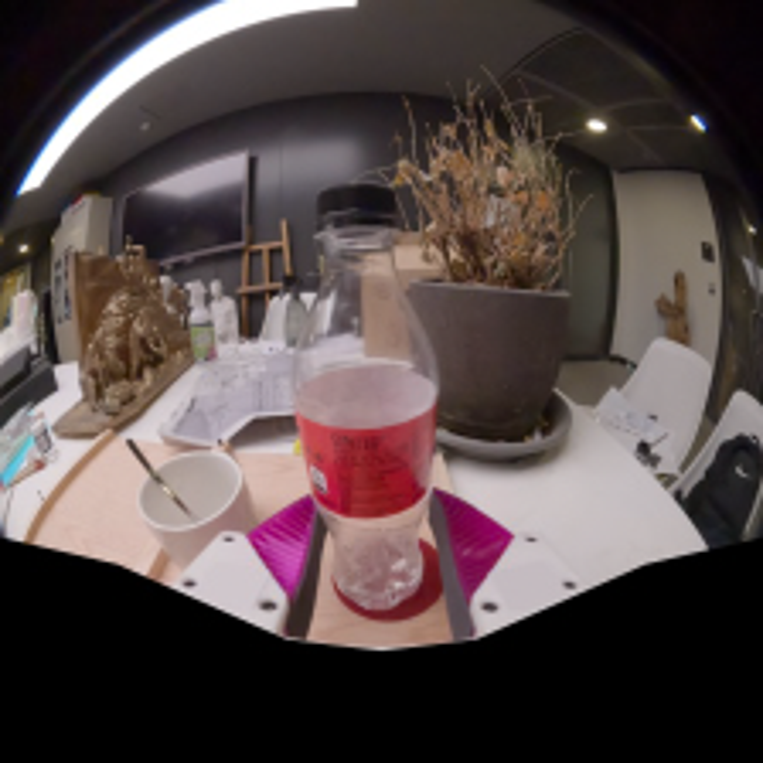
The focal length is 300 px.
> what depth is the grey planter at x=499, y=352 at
30 cm, roughly.
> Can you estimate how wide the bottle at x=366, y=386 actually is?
Maybe 5 cm.
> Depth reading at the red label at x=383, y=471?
Looks like 10 cm.
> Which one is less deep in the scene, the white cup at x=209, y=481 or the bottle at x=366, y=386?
The bottle, it seems.
